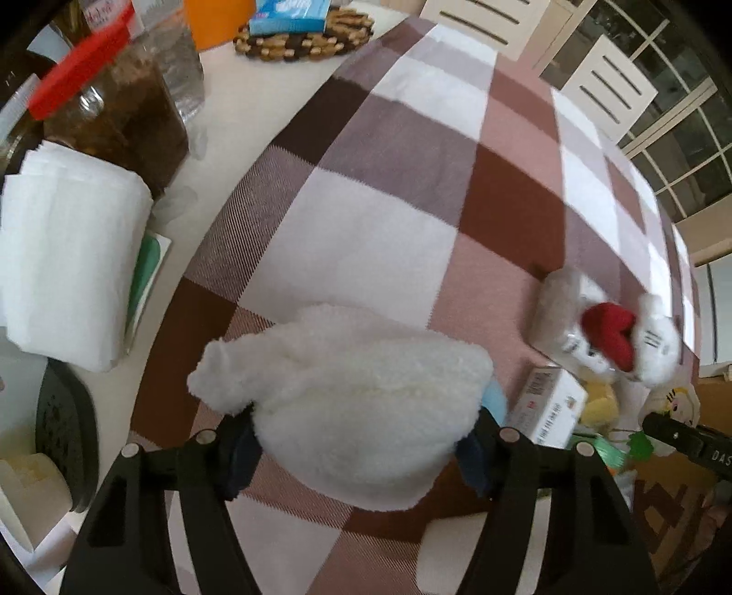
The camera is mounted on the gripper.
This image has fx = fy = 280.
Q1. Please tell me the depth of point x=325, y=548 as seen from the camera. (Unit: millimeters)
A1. About 130 mm

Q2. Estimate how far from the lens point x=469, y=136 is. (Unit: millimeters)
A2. About 205 mm

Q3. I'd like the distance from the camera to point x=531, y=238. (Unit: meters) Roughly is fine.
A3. About 0.19 m

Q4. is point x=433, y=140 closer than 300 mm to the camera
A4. Yep

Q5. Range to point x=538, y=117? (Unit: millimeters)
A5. About 238 mm

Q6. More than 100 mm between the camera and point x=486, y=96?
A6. Yep

